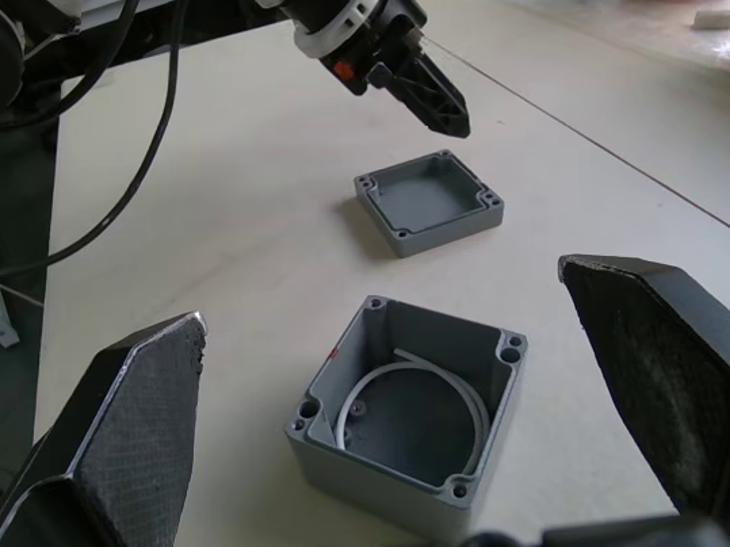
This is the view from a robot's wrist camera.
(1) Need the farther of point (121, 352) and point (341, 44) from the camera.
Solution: point (341, 44)
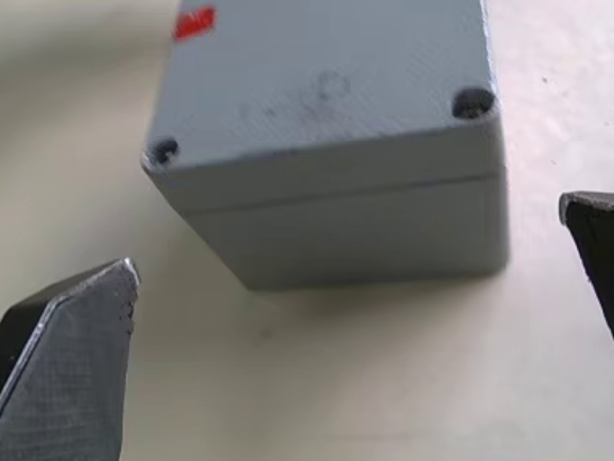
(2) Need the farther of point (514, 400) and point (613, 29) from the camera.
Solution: point (613, 29)
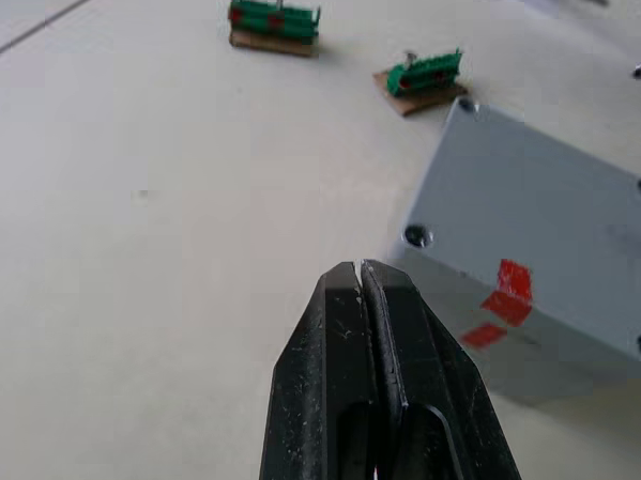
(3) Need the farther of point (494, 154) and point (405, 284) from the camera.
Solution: point (494, 154)
